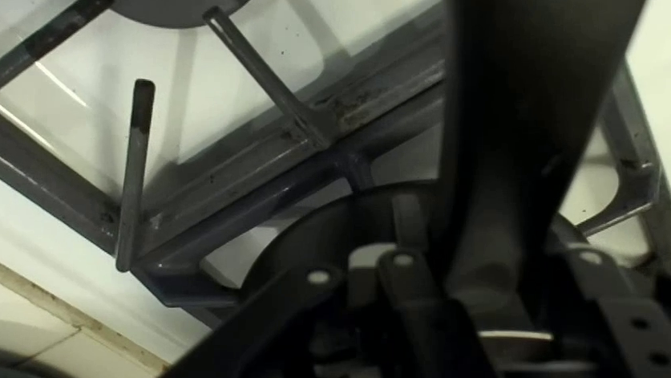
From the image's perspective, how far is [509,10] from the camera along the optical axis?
8.6cm

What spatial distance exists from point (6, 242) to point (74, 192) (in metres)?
0.044

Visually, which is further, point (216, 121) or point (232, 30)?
point (216, 121)

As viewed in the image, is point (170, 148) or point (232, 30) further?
point (170, 148)

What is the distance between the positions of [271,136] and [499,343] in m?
0.169

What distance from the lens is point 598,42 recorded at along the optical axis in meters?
0.088

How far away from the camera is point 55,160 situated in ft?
0.911

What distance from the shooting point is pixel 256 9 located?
0.259 m

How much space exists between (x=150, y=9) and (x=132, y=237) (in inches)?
4.01

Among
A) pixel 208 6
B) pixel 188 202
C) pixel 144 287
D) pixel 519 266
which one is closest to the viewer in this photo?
pixel 519 266

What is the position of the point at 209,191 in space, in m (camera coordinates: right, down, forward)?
(-0.060, 0.001, 0.284)

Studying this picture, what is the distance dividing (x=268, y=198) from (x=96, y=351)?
0.147 meters

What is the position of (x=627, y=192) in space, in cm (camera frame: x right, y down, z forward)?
(15.2, 0.2, 30.2)

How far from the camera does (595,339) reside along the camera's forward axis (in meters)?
0.100

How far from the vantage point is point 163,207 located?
29.3 cm

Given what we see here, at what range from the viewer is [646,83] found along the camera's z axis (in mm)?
275

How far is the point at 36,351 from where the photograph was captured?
1.109ft

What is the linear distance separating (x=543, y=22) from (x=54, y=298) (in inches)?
11.94

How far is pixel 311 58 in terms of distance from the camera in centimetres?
27.8

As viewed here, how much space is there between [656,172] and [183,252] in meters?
0.247

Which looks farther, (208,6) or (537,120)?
(208,6)

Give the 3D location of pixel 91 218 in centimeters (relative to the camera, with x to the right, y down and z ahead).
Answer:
(-11.5, 1.4, 28.3)

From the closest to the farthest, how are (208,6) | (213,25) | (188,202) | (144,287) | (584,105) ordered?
(584,105)
(213,25)
(208,6)
(188,202)
(144,287)
